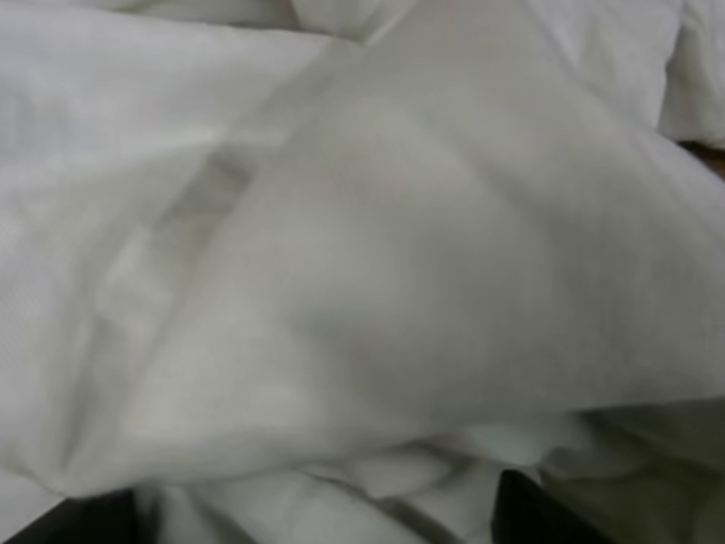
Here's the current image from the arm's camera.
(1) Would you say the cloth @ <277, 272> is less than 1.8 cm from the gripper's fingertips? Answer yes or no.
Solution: No
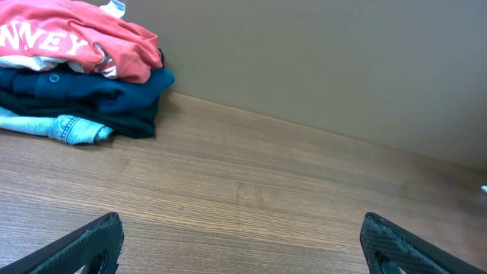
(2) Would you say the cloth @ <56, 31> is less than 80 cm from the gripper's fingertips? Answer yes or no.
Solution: Yes
